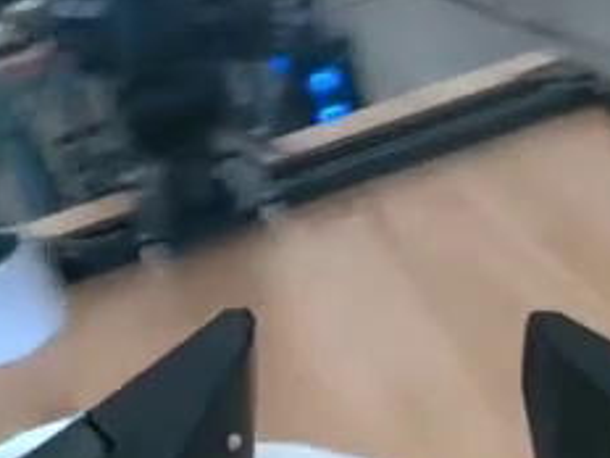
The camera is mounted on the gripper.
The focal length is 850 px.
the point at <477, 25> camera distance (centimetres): 417.7
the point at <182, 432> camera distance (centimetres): 7.5
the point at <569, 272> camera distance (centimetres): 54.2
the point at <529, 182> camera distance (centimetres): 66.7
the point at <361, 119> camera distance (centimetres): 90.2
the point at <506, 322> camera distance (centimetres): 51.6
